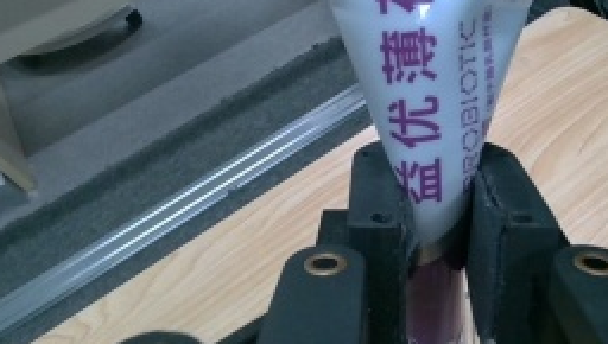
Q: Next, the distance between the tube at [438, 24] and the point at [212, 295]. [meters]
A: Approximately 0.328 meters.
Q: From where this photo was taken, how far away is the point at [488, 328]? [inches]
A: Approximately 3.2 inches.
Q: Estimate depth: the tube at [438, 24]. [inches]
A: The depth is 2.9 inches.
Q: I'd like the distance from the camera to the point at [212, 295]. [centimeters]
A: Maybe 37.2 centimeters.
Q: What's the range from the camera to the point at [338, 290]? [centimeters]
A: 6.7 centimeters from the camera.
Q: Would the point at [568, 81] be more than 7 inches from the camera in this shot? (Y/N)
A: Y.
